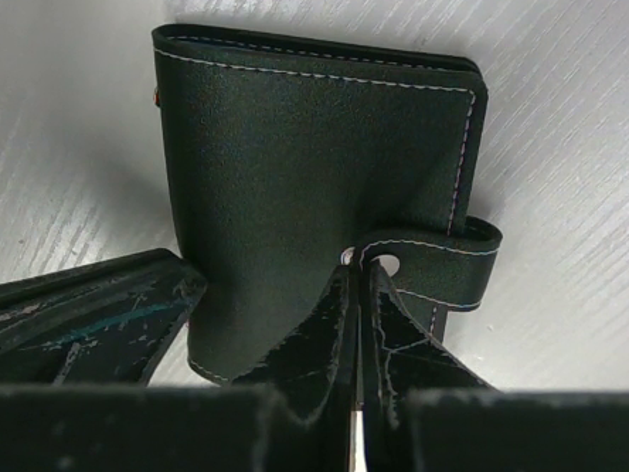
**I'd like the distance from the camera to the spot at (480, 129).**
13.3 cm

**Are the camera and the spot at (577, 16) separated by more than 22 cm?**
no

**What's nearer the camera in this picture, the spot at (565, 350) or the spot at (366, 295)?**
the spot at (366, 295)

**In terms of depth, which comes first from the camera: the spot at (261, 84) or the spot at (561, 336)?**
the spot at (261, 84)

**Any idea how far the spot at (33, 95) is from the spot at (577, 16)?**
13.7 cm

**Find the depth of the spot at (33, 95).**
16.6 cm

**What's the length of the vector from the spot at (565, 350) to the spot at (480, 129)?**
7.9 cm

